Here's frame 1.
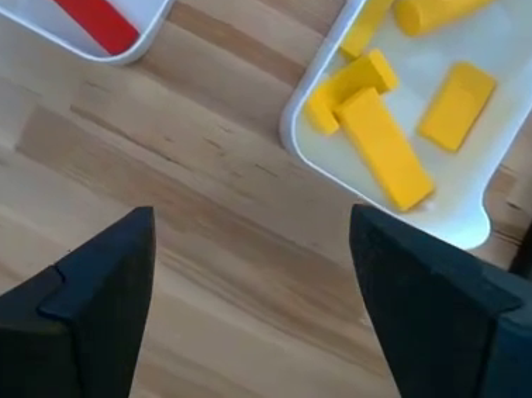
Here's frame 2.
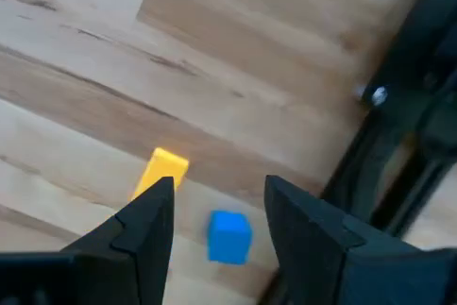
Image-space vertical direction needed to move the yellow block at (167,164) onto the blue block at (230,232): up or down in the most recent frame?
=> down
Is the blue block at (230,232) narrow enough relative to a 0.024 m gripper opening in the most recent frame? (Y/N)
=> N
